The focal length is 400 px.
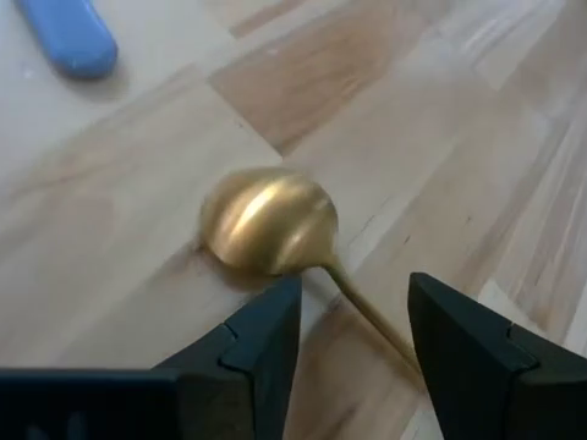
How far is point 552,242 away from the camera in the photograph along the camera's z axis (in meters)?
0.171

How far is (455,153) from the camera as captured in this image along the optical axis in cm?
16.8

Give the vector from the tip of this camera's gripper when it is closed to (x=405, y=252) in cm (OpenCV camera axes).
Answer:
(2.2, -0.8, 3.4)

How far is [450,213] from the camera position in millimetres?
156

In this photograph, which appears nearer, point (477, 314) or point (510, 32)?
point (477, 314)

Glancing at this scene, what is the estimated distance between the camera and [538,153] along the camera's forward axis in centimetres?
18.8

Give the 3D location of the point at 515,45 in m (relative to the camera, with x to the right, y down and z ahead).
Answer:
(0.124, -0.098, 0.212)

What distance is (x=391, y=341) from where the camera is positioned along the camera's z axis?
12.9 cm

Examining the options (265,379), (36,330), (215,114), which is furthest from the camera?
(215,114)

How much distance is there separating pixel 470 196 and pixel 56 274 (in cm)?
14.9

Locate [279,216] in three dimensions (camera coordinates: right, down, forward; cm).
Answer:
(-0.4, -0.1, 11.7)

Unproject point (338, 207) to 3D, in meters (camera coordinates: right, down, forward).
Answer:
(0.016, -0.004, 0.139)

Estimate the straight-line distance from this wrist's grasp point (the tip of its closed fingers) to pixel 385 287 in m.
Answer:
0.030

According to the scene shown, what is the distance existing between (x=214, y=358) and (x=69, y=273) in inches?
2.49

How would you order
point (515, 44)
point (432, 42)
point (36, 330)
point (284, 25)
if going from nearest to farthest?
point (36, 330) → point (284, 25) → point (432, 42) → point (515, 44)

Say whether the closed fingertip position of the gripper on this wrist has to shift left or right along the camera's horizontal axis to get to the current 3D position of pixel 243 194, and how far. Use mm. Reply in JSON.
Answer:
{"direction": "left", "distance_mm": 33}

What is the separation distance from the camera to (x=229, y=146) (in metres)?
0.133

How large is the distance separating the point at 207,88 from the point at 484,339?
0.376ft

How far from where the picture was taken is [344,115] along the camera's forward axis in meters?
0.153

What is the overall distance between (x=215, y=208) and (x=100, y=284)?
36mm

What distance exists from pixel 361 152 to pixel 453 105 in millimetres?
61

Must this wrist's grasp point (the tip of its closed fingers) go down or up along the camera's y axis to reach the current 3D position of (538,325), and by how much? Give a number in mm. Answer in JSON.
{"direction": "down", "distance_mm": 23}

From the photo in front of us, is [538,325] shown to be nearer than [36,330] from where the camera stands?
No

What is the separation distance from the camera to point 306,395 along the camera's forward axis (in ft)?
0.376

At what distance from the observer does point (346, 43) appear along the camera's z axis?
167 millimetres

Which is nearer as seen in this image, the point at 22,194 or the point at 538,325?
the point at 22,194

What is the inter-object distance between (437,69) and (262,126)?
0.319ft
